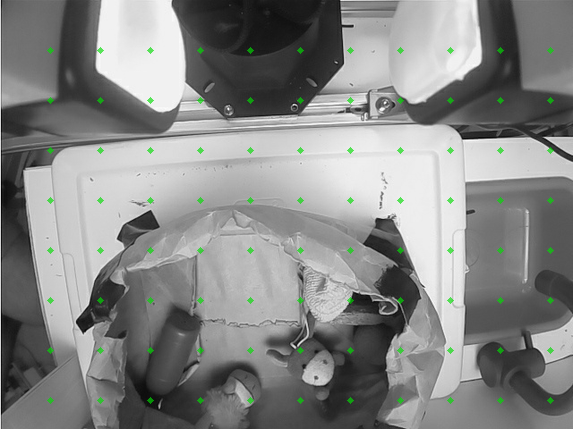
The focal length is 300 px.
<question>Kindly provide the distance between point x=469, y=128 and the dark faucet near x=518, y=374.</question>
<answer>10.3 in</answer>
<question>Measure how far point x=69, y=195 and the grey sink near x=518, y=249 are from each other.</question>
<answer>20.4 in</answer>
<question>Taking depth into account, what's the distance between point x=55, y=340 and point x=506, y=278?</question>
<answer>21.2 in</answer>
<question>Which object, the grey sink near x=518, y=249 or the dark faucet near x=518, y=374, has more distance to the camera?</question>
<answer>The grey sink</answer>
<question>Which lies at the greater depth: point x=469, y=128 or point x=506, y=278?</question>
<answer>Point x=506, y=278</answer>
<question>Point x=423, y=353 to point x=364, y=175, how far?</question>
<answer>6.1 in</answer>
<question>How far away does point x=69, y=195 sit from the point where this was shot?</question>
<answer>10.8 in</answer>
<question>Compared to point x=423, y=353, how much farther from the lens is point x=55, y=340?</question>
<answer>3.9 in</answer>
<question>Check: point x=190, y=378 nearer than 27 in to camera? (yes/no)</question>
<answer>Yes</answer>
